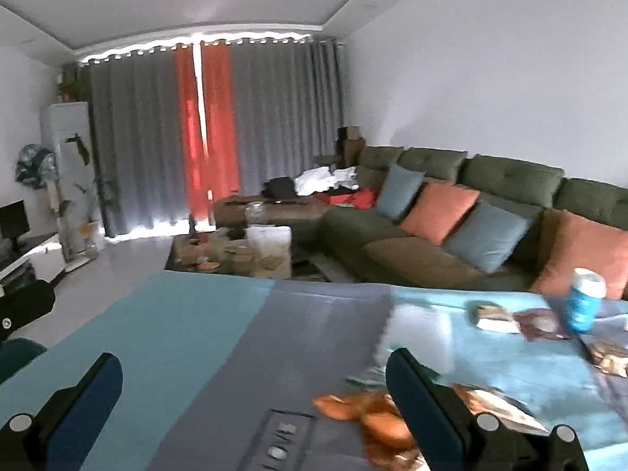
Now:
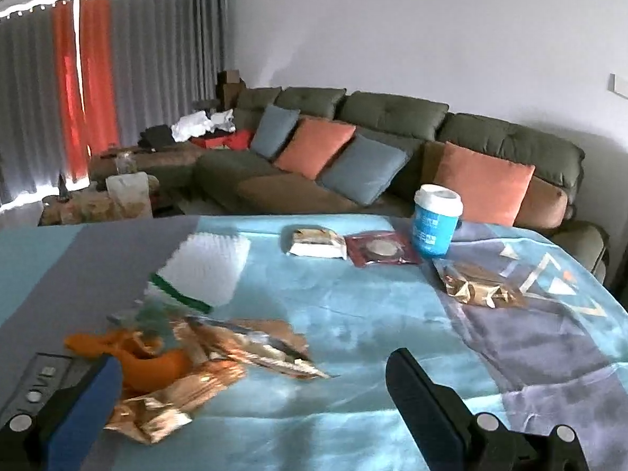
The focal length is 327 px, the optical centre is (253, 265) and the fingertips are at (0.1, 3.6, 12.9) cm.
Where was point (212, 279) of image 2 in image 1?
[428, 348]
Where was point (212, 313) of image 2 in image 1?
[440, 380]
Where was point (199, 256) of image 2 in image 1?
[412, 326]
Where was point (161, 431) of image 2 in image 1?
out of view
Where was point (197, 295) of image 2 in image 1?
[427, 363]
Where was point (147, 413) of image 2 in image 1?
[409, 467]
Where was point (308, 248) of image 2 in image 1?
[491, 324]
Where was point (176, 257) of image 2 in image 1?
[392, 325]
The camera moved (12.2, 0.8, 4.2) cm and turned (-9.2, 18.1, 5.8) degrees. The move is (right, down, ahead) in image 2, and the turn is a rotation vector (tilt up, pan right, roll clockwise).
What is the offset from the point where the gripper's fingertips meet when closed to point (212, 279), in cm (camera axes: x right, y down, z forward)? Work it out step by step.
Same point in image 1: (428, 348)
Lens distortion: too large to triangulate
Estimated depth ≈ 29.0 cm
Right of the camera = (x - centre x) · depth / focal length = (212 - 253) · 29.0 / 327 = -3.6 cm
Down from the camera = (y - centre y) · depth / focal length = (279 - 265) · 29.0 / 327 = 1.2 cm
Offset = (right, down, depth) - fingertips = (-3.6, 1.2, 29.0) - (0.1, 3.6, 12.9) = (-3.7, -2.4, 16.1) cm
Between the fingers? no
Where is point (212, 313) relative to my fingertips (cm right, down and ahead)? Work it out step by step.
Same point in image 1: (440, 380)
Lens distortion: too large to triangulate
Estimated depth ≈ 27.5 cm
Right of the camera = (x - centre x) · depth / focal length = (212 - 253) · 27.5 / 327 = -3.4 cm
Down from the camera = (y - centre y) · depth / focal length = (313 - 265) · 27.5 / 327 = 4.0 cm
Offset = (right, down, depth) - fingertips = (-3.4, 4.0, 27.5) - (0.1, 3.6, 12.9) = (-3.5, 0.4, 14.6) cm
Between the fingers? no
